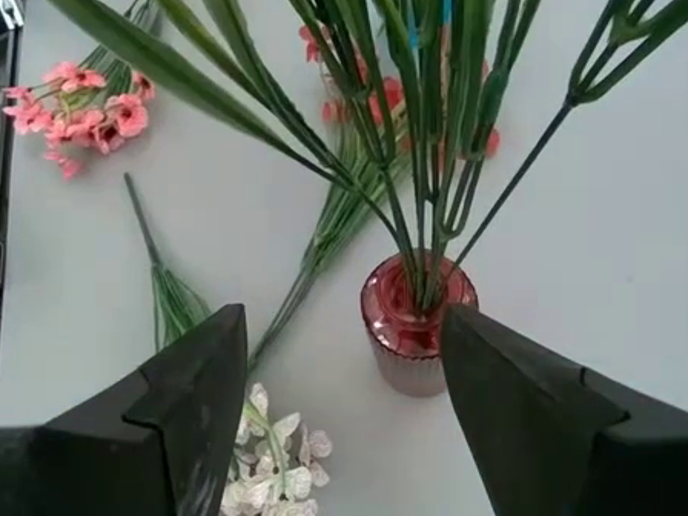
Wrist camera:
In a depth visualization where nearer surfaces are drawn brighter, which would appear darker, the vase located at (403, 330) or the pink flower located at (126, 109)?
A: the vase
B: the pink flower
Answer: B
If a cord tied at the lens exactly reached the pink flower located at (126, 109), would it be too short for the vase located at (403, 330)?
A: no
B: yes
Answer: A
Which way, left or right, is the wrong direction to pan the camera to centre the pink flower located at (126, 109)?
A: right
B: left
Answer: A
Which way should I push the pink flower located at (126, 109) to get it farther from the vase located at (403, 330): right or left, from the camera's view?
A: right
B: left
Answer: B
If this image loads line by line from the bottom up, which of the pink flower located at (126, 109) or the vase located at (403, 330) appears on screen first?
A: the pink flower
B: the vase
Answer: B
